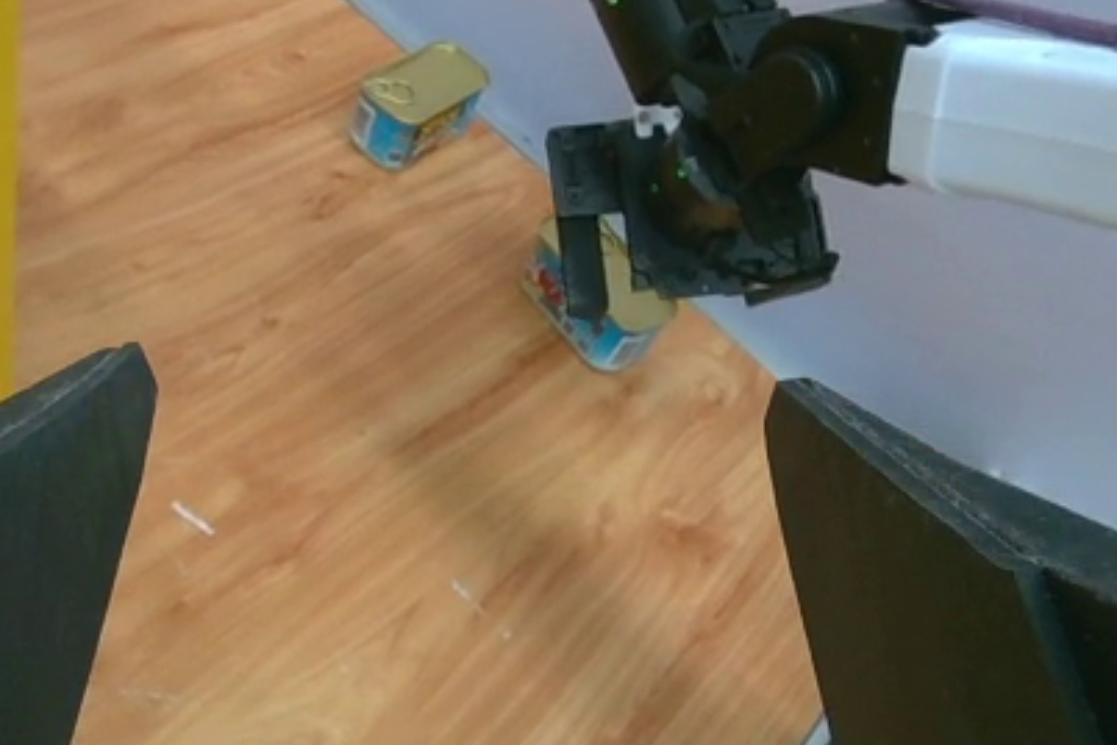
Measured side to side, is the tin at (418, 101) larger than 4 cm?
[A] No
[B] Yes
B
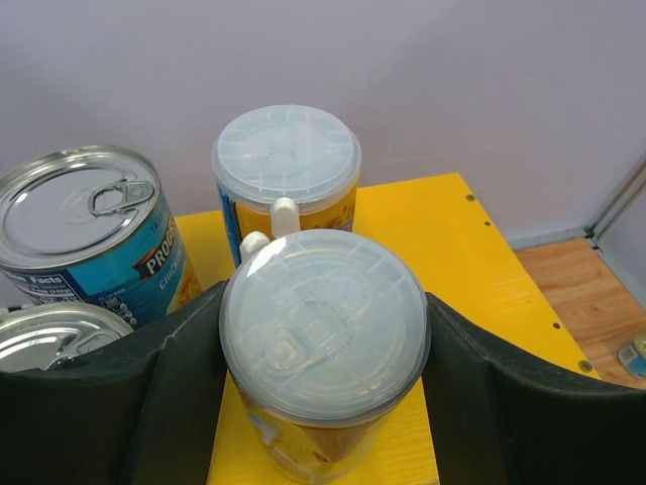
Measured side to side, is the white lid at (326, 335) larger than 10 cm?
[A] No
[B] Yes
A
